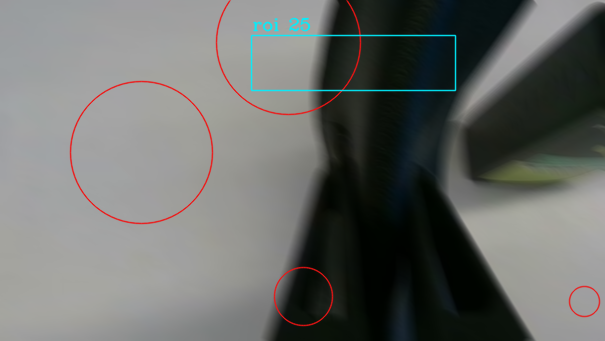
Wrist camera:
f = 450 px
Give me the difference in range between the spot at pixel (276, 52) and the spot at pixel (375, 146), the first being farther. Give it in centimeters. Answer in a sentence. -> The camera's distance to the spot at pixel (276, 52) is greater than its distance to the spot at pixel (375, 146) by 15.0 cm.
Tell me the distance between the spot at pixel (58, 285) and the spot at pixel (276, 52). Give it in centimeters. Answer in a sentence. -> The distance separating the spot at pixel (58, 285) and the spot at pixel (276, 52) is roughly 14.6 cm.
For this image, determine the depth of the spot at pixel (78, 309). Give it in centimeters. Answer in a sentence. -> Judging by eye, the spot at pixel (78, 309) is 19.5 cm from the camera.
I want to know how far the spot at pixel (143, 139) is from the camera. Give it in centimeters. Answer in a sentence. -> The spot at pixel (143, 139) lies at roughly 21.8 cm from the camera.
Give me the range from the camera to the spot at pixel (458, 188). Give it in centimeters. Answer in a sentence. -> From the viewpoint of this photo, the spot at pixel (458, 188) is 22.1 cm away.
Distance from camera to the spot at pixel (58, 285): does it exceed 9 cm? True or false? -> True
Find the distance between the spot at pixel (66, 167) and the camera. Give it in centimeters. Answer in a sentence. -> From the viewpoint of this photo, the spot at pixel (66, 167) is 21.2 cm away.
